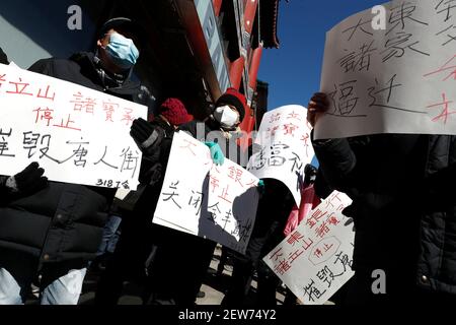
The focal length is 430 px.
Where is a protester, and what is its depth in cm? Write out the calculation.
Pixel: (186, 245)
Endpoints: (170, 302), (233, 88)
Apparent span = √((233 - 170)² + (302 - 88)²) = 223 px
Actual span ≈ 127.1 cm
Depth = focal length × actual span / apparent span = 430 × 127.1 / 223 = 245.1 cm
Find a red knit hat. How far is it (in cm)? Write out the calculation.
Pixel: (233, 101)
Endpoints: (222, 94), (244, 109)
Apparent span = √((244 - 222)² + (109 - 94)²) = 27 px
Actual span ≈ 17.5 cm
Depth = focal length × actual span / apparent span = 430 × 17.5 / 27 = 278.7 cm
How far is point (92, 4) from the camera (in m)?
3.790
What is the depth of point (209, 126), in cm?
275.9
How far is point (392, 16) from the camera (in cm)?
169.3
